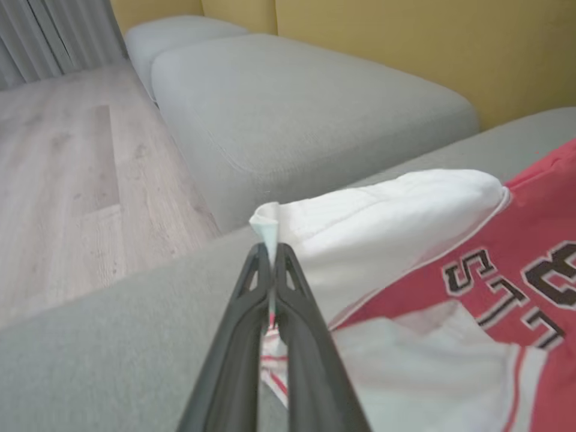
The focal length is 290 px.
| the spot at pixel [310, 108] range from camera (mm) | 577 |
| farthest of the yellow wall at [425, 41] and the spot at pixel [84, 45] | spot at pixel [84, 45] |
| far object the spot at pixel [201, 273] vs the spot at pixel [142, 152] | spot at pixel [142, 152] |
| less depth (the spot at pixel [462, 267] vs the spot at pixel [521, 93]) | spot at pixel [462, 267] |
| depth to the spot at pixel [62, 240] (mm) | 860 |
